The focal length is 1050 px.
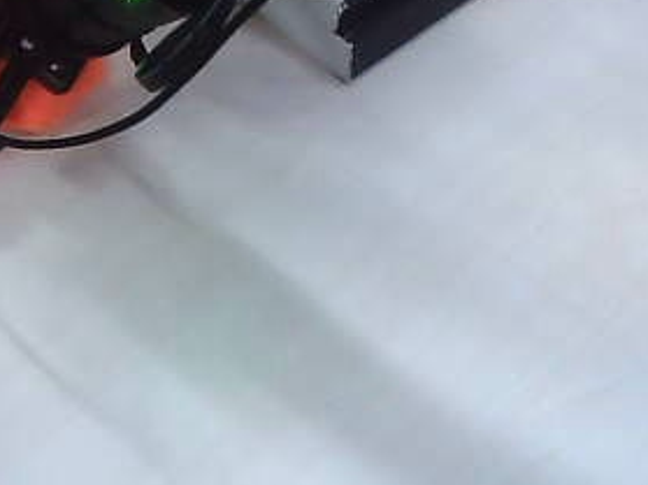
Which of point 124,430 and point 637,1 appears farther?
point 637,1

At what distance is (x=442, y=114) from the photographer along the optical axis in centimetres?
60.9

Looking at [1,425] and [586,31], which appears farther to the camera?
[586,31]

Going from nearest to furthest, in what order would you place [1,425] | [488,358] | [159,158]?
[1,425]
[488,358]
[159,158]

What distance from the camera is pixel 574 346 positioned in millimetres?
527

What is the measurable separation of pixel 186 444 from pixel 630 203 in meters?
0.28

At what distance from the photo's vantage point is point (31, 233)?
53.0 centimetres

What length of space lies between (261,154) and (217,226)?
2.18 inches

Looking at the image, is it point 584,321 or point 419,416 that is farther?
point 584,321

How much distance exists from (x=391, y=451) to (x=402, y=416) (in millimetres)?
19

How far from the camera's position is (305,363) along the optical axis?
504mm

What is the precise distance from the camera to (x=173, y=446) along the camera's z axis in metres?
0.47

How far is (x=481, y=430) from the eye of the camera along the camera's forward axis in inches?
19.42

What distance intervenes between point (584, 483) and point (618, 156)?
0.680 feet

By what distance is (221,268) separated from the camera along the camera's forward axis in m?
0.53

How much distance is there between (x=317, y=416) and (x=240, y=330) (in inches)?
2.28

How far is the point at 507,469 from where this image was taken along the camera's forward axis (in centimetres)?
48.3

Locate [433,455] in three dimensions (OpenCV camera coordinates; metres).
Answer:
(0.050, 0.098, 0.483)

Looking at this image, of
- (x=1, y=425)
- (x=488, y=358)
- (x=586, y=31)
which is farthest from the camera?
(x=586, y=31)

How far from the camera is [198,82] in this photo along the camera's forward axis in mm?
603

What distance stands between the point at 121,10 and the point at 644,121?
0.33 metres

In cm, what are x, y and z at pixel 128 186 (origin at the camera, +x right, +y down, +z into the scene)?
(-10.3, -2.9, 55.3)

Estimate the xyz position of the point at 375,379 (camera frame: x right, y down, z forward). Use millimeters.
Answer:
(24, 66, 503)
